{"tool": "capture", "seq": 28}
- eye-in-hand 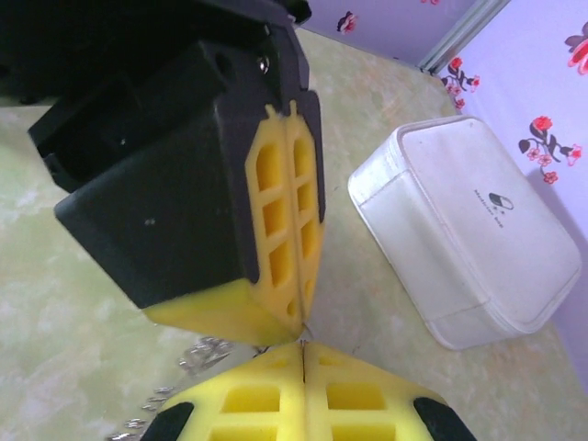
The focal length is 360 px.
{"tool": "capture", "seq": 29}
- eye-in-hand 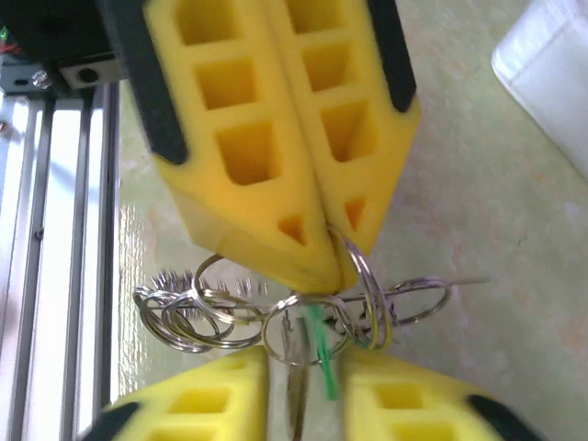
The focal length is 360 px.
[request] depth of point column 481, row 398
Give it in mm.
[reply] 64 mm
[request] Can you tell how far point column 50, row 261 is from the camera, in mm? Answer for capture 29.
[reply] 260 mm
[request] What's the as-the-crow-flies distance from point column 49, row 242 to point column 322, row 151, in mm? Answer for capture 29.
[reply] 276 mm
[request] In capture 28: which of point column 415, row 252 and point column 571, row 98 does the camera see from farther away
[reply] point column 571, row 98
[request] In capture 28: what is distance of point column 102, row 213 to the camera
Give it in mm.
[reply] 83 mm
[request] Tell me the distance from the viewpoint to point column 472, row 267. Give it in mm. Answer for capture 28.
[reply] 358 mm
